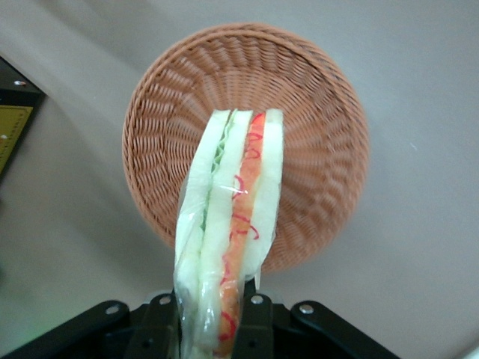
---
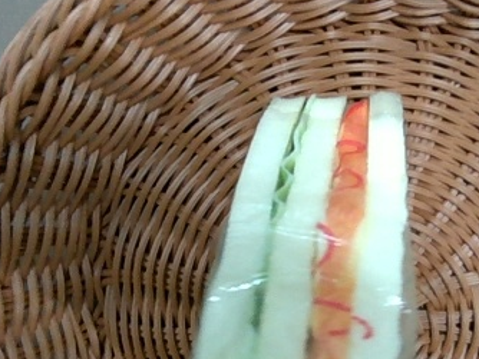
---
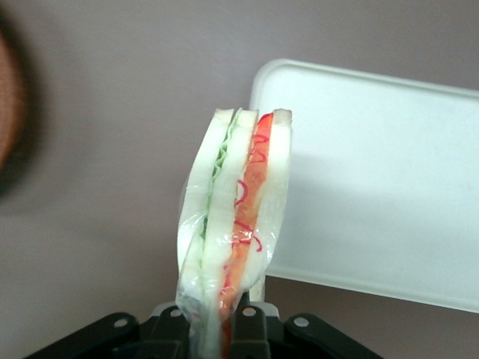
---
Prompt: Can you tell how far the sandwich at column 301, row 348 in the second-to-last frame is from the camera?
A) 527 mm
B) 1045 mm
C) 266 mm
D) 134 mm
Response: D

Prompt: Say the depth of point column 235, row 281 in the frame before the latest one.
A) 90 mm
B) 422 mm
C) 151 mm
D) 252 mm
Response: C

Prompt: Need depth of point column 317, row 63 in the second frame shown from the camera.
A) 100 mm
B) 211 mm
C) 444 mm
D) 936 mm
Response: B

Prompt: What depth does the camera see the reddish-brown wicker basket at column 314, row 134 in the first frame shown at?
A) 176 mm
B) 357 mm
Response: B

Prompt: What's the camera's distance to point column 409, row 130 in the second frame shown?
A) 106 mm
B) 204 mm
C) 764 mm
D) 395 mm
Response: B

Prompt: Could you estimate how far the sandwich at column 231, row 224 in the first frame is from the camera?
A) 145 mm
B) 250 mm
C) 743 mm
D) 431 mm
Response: A

